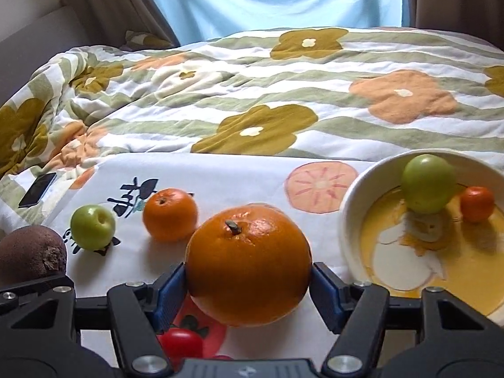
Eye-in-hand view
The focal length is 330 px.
<question>A hand reaching in from which edge of the photo is less likely to knock the green apple, left or right?</question>
<answer>left</answer>
<question>To move the view from the kiwi over to the green apple, should the camera pan left or right?</question>
<answer>right</answer>
<question>Dragging the kiwi to the right in the image: toward the centre or away from the centre?</question>
<answer>toward the centre</answer>
<question>For someone facing the lens head-on, which arm, left or right, would have to reach across their body to touch the small tangerine near (170, 215)?</question>
<answer>left</answer>
